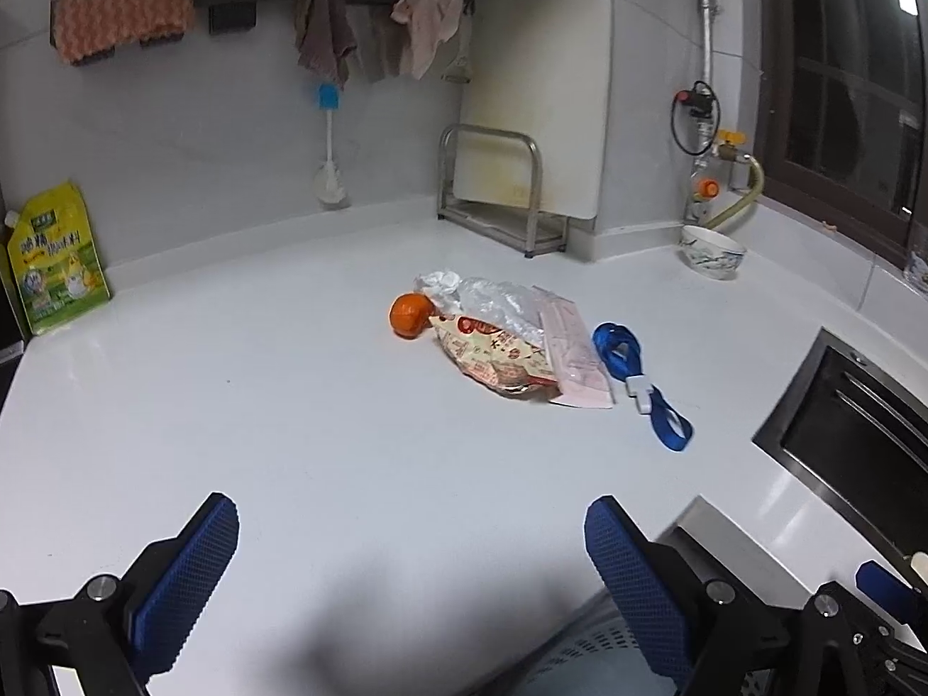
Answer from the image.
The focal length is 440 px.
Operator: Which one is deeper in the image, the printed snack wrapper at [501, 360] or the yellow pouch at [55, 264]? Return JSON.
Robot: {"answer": "yellow pouch"}
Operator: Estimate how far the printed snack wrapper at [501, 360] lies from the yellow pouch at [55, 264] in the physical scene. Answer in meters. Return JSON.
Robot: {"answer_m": 0.553}
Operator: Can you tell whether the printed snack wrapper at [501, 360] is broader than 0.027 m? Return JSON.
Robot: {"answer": true}
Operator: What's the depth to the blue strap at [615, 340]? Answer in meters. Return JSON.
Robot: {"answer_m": 0.352}
